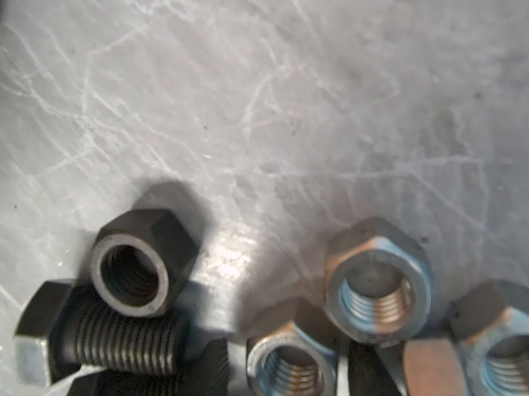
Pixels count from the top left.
If every pixel's x is replaced by image width minus x, does the silver nut at pixel x=291, y=374 then sit to the right or left of the black nut at pixel x=134, y=266? Answer in JSON.
Answer:
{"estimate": "left"}
If this photo were printed as a transparency, would the black nut at pixel x=134, y=266 appear on the left or right when viewed face-up? Answer in JSON.
Answer:
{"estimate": "left"}
Sweeping a ruler's edge bottom-to-top across the picture, which object does it meet first, the silver nut at pixel x=291, y=374 or the black nut at pixel x=134, y=266? Answer in JSON.
Answer:
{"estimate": "the silver nut"}
If someone viewed this photo upside down, would the silver nut at pixel x=291, y=374 look lower than the black nut at pixel x=134, y=266 to them? Answer in JSON.
Answer:
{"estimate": "no"}
